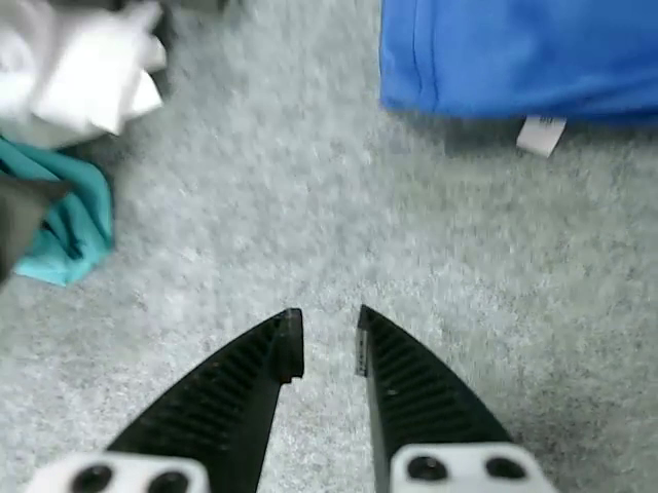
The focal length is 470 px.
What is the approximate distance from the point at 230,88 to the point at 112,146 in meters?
0.06

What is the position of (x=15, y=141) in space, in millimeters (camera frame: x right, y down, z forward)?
(-112, -38, 174)

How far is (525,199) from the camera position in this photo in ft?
0.62

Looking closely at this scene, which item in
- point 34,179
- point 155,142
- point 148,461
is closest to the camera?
point 148,461

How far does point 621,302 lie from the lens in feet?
0.64

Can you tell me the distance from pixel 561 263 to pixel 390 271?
0.07 metres

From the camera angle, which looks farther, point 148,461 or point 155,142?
point 155,142

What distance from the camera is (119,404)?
22.0cm

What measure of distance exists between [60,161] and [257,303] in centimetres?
9.7

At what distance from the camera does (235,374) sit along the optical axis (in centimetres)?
10.3

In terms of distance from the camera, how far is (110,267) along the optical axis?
0.679 feet

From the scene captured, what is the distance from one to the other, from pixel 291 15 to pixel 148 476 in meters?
0.16

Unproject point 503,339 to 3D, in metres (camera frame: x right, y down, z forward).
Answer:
(0.079, 0.041, 0.201)

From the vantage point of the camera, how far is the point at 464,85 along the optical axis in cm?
15.3

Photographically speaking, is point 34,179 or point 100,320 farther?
point 100,320

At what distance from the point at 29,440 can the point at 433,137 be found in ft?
0.77

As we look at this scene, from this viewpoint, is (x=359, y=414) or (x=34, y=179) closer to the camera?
(x=34, y=179)

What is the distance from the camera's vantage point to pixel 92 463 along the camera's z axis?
0.247 ft

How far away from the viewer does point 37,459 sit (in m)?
0.23

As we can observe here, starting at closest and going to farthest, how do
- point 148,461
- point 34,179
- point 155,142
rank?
point 148,461, point 34,179, point 155,142

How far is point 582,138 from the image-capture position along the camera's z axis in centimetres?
18.3

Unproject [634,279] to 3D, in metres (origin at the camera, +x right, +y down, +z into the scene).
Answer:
(0.130, 0.015, 0.193)

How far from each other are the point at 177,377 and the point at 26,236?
9.1cm
